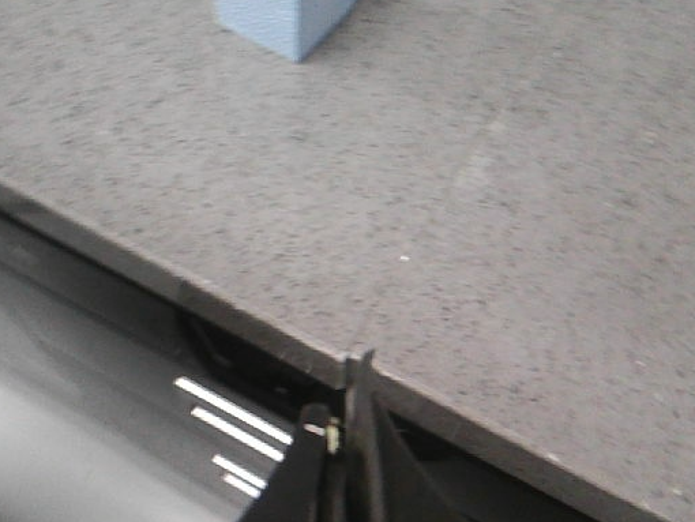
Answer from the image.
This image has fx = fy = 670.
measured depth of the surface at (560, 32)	414 millimetres
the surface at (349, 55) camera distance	396 millimetres
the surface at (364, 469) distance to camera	90 millimetres
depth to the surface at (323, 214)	337 millimetres
